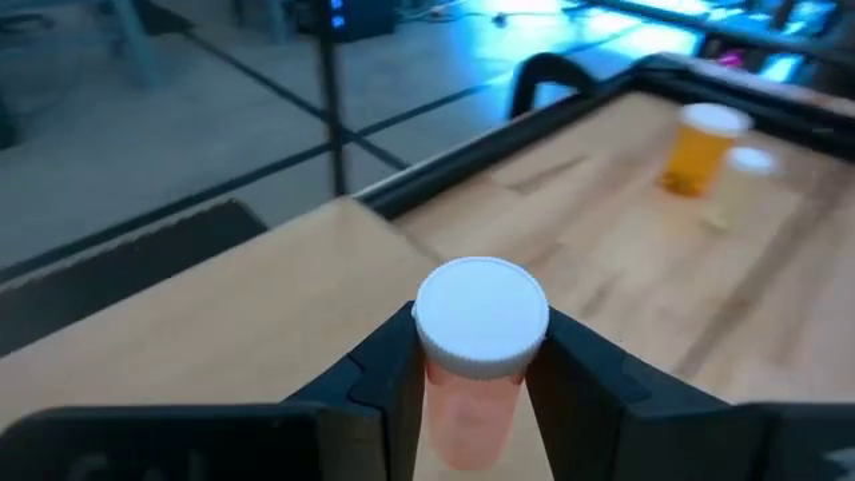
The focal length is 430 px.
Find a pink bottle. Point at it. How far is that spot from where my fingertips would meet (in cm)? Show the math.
Where the fingertips would meet: pixel (472, 320), depth ≈ 11.0 cm
Pink bottle: pixel (482, 307), depth ≈ 8.6 cm
Forward = object depth − fingertip depth = 8.6 − 11.0 = -2.4 cm
Right of the fingertips ≈ 0.0 cm
Down from the fingertips ≈ -0.7 cm
Total distance = √(forward² + right² + down²) = √((-2.4)² + 0.0² + (-0.7)²) = 2.5 cm
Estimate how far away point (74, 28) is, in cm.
293.1
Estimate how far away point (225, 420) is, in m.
0.04
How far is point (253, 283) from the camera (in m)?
0.21
